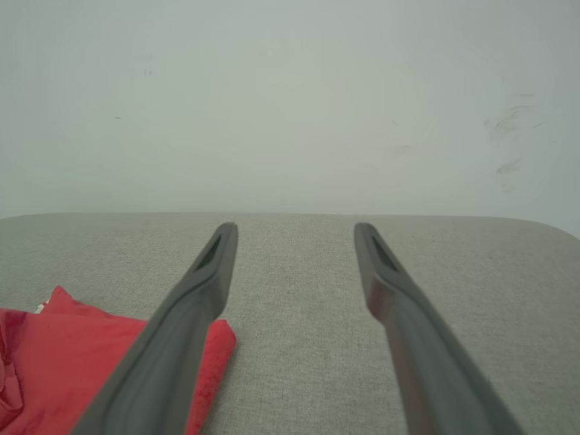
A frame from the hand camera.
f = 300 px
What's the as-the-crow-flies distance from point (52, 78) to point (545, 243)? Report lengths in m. ~1.027 m
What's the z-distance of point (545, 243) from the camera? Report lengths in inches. ~15.2 in
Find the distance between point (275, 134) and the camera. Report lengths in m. ~0.656 m
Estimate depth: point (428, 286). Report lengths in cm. ~31.2 cm
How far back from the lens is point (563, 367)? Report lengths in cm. ~22.3 cm
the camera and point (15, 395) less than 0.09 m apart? nope
